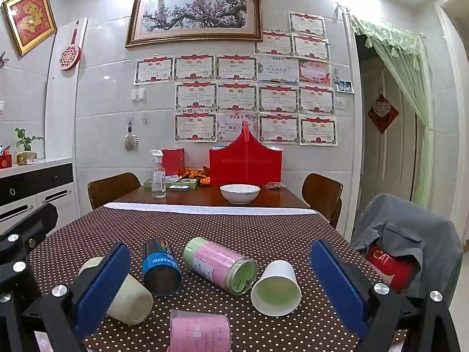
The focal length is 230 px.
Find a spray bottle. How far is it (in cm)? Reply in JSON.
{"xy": [159, 174], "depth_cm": 99.8}
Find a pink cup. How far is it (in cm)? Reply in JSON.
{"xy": [197, 335], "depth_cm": 20.0}
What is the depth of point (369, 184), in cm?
214.5
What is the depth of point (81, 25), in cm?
128.2
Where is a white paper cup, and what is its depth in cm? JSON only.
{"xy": [275, 295], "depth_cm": 32.0}
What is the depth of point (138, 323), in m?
0.25
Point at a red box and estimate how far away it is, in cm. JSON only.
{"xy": [246, 161], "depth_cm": 124.3}
